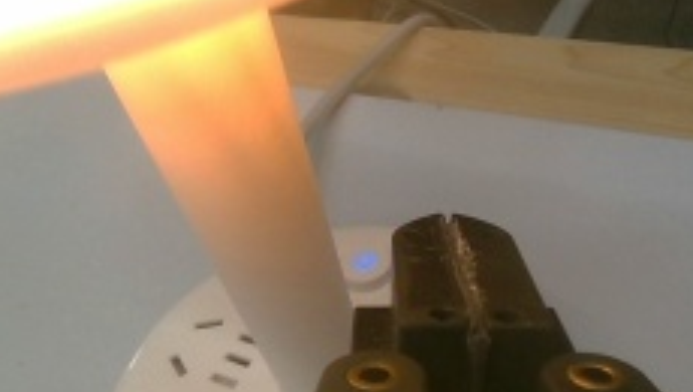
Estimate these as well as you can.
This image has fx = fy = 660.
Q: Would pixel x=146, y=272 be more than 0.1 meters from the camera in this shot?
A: Yes
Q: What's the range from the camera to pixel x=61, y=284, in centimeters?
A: 24.5 centimeters from the camera.
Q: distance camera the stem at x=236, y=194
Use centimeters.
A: I'd say 9.8 centimeters.
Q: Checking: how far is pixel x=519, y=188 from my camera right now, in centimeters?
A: That's 23.9 centimeters.
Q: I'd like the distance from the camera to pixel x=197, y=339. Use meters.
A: Estimated at 0.174 meters.
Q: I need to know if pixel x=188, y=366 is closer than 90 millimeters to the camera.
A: No
